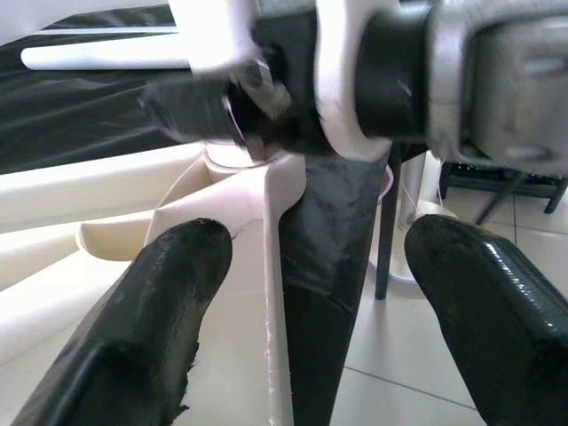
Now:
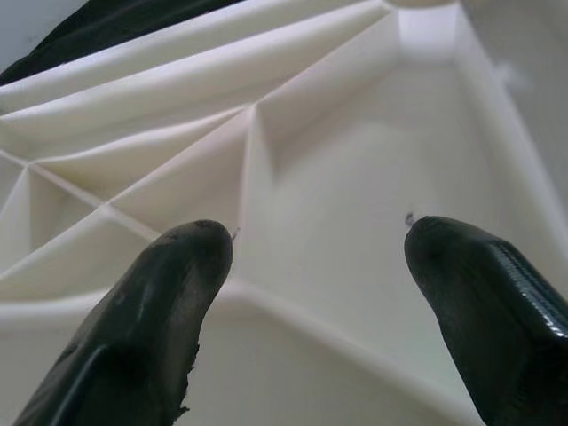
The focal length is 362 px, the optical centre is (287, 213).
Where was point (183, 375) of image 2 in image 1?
on the gripper
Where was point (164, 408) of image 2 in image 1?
on the gripper
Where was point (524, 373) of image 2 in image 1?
on the gripper
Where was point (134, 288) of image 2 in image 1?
on the gripper
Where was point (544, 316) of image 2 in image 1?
on the gripper
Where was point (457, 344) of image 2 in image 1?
on the gripper
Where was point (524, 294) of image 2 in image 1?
on the gripper
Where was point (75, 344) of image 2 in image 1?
on the gripper
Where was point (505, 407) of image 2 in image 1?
on the gripper
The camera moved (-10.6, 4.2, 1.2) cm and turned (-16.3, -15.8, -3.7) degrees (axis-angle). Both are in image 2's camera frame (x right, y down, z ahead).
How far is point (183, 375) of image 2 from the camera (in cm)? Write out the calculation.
Same point in image 1: it moves with the camera, so can't triangulate
Estimated depth ~ 7.1 cm
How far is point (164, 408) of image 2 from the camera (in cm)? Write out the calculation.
Same point in image 1: it moves with the camera, so can't triangulate
Estimated depth ~ 6.4 cm
